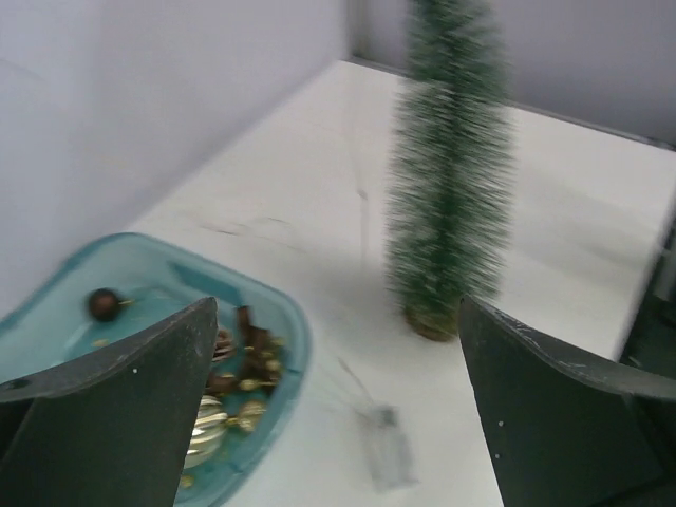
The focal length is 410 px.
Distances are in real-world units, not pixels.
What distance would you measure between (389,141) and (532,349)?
2.253ft

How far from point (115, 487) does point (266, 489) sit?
1.296 ft

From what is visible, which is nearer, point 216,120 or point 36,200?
point 36,200

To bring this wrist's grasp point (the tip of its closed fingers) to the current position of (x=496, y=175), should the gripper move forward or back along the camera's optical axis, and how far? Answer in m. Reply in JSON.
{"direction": "forward", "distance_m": 0.220}

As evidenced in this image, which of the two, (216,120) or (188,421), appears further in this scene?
(216,120)

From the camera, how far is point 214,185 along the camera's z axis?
72.1cm

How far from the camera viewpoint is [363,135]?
2.484ft

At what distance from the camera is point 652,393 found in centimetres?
6.4

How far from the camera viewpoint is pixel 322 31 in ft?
2.886

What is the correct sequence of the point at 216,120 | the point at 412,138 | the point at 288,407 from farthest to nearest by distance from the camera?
the point at 216,120
the point at 288,407
the point at 412,138

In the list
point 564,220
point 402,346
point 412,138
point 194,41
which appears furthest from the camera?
point 194,41

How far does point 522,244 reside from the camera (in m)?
0.576

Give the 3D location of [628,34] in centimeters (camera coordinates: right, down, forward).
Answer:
(46.0, -35.6, 65.5)

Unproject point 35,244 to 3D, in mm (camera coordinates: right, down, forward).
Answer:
(-452, -18, 602)

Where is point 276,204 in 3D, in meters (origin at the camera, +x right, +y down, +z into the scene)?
(-0.107, -0.086, 0.676)

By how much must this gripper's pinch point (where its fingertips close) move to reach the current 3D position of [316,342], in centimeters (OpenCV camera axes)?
(-3.0, 9.1, 37.1)

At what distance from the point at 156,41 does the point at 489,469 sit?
2.349 feet

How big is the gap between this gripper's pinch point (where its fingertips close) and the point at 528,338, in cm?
6.8

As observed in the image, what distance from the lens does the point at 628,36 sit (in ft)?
2.154

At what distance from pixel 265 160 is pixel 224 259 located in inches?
8.80

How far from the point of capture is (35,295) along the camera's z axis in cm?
52.3

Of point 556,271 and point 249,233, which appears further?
point 249,233

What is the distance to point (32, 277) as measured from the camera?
2.030 ft

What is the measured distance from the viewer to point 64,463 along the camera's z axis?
0.068 meters

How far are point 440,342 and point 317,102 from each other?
56.2 cm

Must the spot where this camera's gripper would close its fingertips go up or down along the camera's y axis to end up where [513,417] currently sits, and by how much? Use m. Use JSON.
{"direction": "down", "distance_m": 0.023}

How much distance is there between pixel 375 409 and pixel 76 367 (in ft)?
1.364
